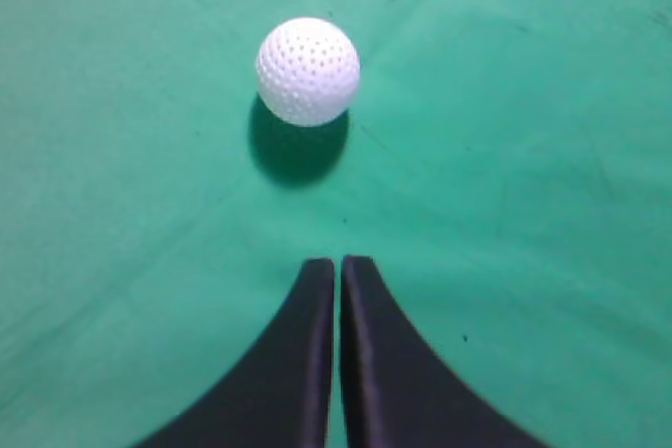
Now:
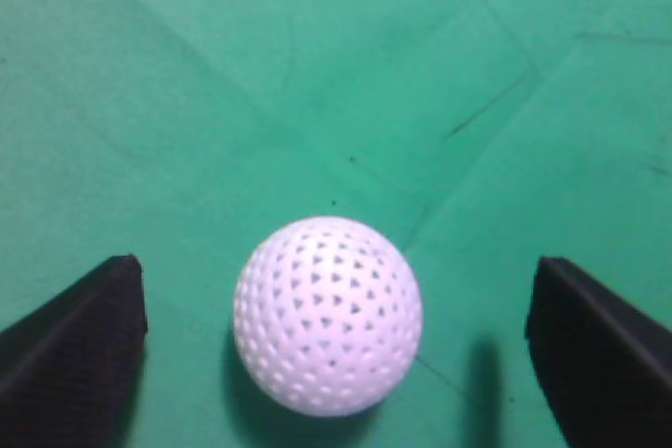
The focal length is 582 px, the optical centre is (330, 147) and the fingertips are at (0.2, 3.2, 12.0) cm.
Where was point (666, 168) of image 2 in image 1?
[528, 28]
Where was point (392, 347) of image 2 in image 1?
[338, 79]
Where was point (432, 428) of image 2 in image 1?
[371, 168]
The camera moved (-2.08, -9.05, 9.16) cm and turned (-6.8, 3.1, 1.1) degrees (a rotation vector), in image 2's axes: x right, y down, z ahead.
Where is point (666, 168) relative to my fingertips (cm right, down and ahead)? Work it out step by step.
Same point in image 1: (528, 28)
Lens distortion: small
With the camera's turn undone = (528, 28) rotated by (6.8, -3.1, -1.1) degrees = (496, -47)
Disparity in y = -47 - 168 = -215 px
Pixels from centre = -47 - 147 = -194 px
Depth = (focal length × move down - pixels from centre × move ahead) / disparity = (582 × (-9.05) - (-194) × 9.16) / (-215) = (-5267.1 - (-1777.04)) / (-215) = -3490.06 / (-215) = 16.2 cm
Right of the camera ≈ 9.2 cm
Down from the camera ≈ 0.6 cm
From the fingertips = (right, down, depth) - fingertips = (9.2, 0.6, 16.2) - (0.2, 3.2, 12.0) = (9.0, -2.6, 4.2) cm
Between the fingers? no
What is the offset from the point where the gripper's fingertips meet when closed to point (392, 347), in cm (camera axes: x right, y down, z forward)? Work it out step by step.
Same point in image 1: (338, 79)
Lens distortion: small
With the camera's turn undone = (338, 79) rotated by (6.8, -3.1, -1.1) degrees = (304, 8)
Disparity in y = 8 - 347 = -339 px
Pixels from centre = 8 - 147 = -139 px
Depth = (focal length × move down - pixels from centre × move ahead) / disparity = (582 × (-9.05) - (-139) × 9.16) / (-339) = (-5267.1 - (-1273.24)) / (-339) = -3993.86 / (-339) = 11.8 cm
Right of the camera = (x - centre x) × depth / focal length = (392 - 330) × 11.8 / 582 = 1.3 cm
Down from the camera = (y - centre y) × depth / focal length = (347 - 147) × 11.8 / 582 = 4.1 cm
From the fingertips = (right, down, depth) - fingertips = (1.3, 4.1, 11.8) - (0.2, 3.2, 12.0) = (1.1, 0.9, -0.2) cm
Between the fingers? yes
